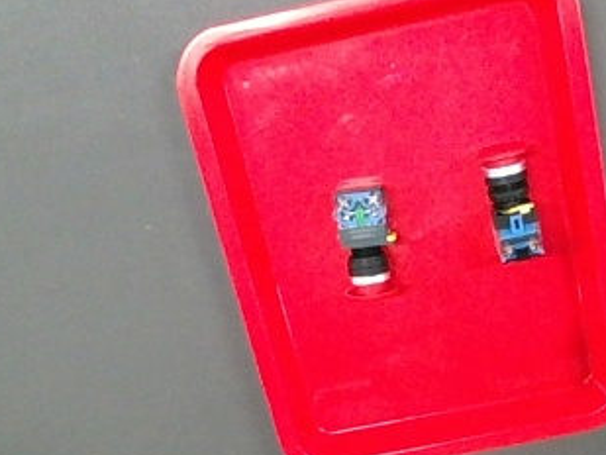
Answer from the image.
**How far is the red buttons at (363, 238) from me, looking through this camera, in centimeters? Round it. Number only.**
52

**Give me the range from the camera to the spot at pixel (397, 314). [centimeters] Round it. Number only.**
56

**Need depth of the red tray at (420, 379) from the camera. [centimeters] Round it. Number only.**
57

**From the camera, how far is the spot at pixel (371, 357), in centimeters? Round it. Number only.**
57

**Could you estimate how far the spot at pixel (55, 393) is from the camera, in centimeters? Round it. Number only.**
61

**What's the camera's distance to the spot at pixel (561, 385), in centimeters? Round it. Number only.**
55

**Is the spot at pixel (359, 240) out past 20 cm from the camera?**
yes

